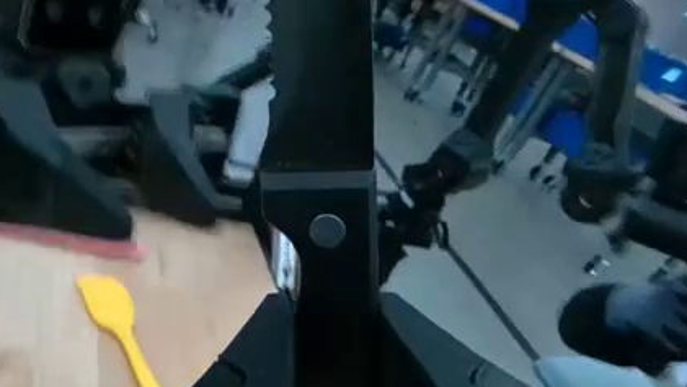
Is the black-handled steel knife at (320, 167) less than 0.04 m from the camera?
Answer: No
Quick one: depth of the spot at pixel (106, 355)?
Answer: Approx. 0.39 m
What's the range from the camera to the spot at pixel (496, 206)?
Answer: Approx. 3.46 m
